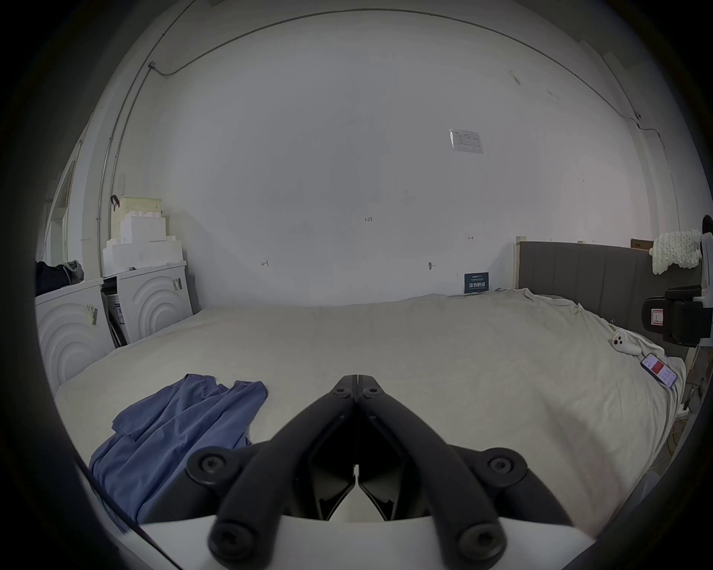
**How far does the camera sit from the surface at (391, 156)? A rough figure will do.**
The camera is 106 cm from the surface at (391, 156).

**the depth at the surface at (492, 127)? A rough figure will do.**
Around 96 cm.

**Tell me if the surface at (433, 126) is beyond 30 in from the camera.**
Yes

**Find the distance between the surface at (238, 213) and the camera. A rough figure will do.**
114 cm or so.

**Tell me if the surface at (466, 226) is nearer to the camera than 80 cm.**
No

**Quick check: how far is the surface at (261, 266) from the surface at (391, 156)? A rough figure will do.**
The distance is about 101 cm.

